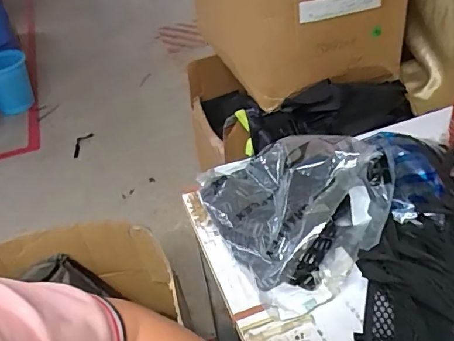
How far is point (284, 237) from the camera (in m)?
0.60
